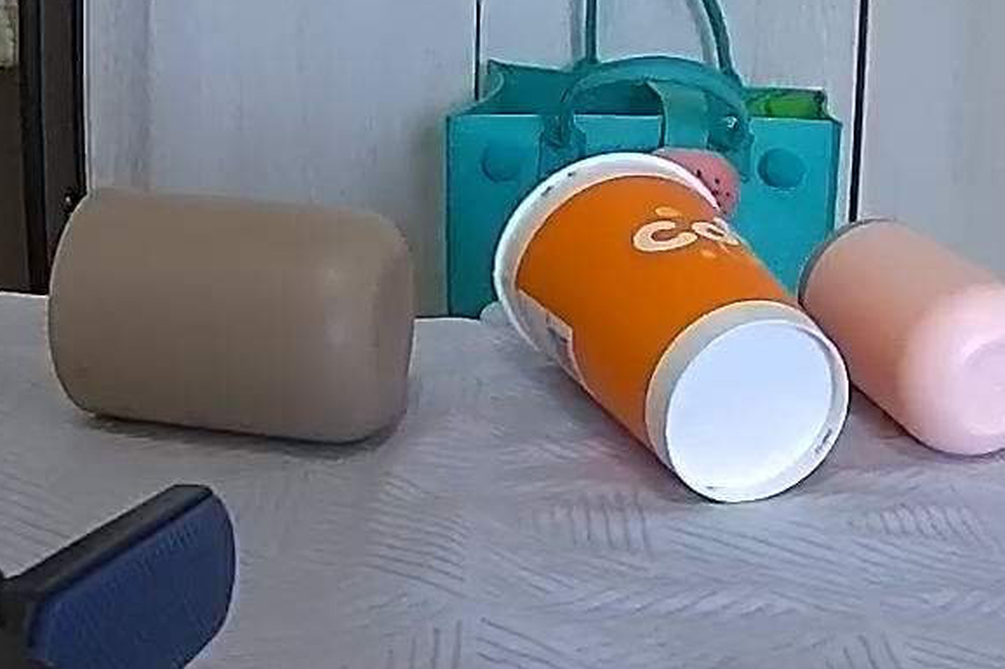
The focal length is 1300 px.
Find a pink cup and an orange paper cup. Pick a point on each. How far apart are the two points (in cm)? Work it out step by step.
Pink cup: pixel (943, 343), depth ≈ 40.2 cm
Orange paper cup: pixel (625, 273), depth ≈ 40.9 cm
Offset in the image plane ≈ 10.3 cm
Depth offset = 40.9 - 40.2 = 0.7 cm
Straight-line distance = sqrt(offset in the image plane^2 + depth offset^2) = sqrt(10.3^2 + 0.7^2) = 10.3 cm
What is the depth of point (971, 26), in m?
1.193
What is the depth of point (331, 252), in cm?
37.9
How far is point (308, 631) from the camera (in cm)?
28.0
